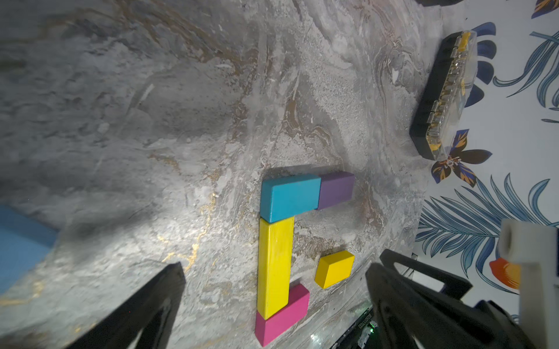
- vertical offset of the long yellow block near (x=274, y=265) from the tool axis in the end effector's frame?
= Down: 6.1 cm.
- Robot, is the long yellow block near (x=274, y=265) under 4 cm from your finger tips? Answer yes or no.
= No.
